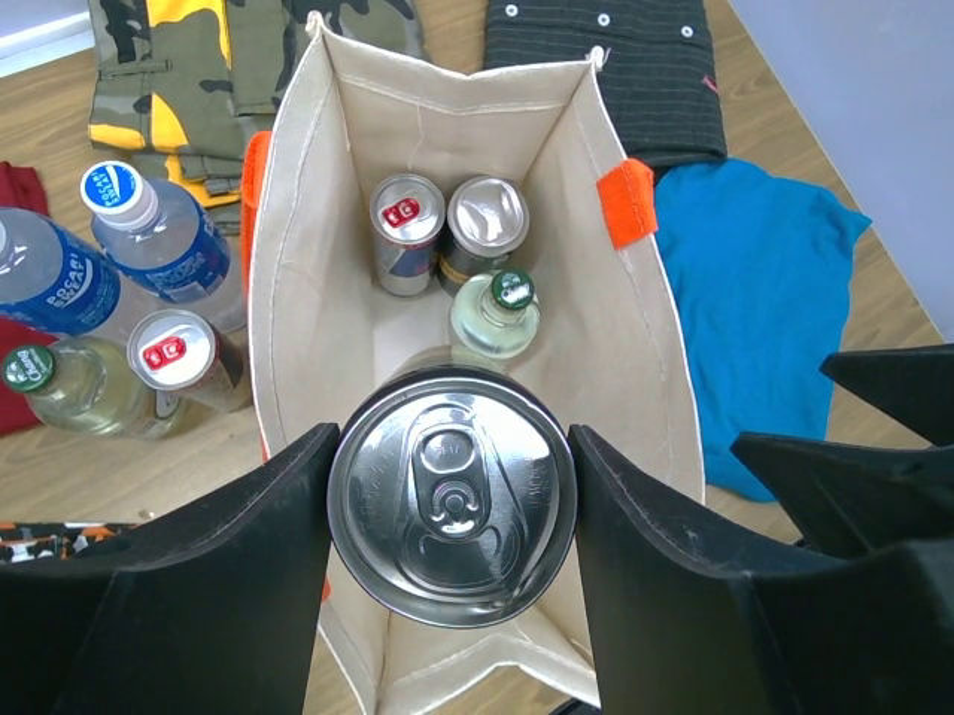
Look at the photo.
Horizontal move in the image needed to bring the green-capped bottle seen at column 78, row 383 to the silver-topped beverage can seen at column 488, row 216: right.
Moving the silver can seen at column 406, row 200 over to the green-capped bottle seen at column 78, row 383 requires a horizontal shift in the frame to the left.
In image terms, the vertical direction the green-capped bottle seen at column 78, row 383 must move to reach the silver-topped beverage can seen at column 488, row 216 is up.
